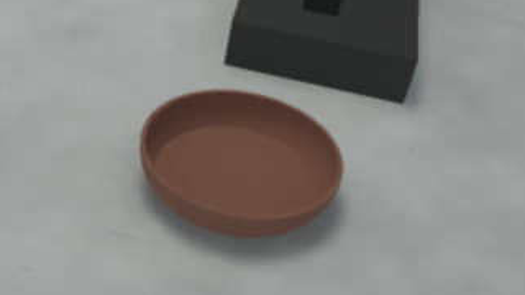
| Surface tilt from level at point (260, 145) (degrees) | 0 |
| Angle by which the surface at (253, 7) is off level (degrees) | 0 |
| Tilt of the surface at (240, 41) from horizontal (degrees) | 90 |
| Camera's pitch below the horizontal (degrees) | 37 |
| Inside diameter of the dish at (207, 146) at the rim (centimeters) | 7 |
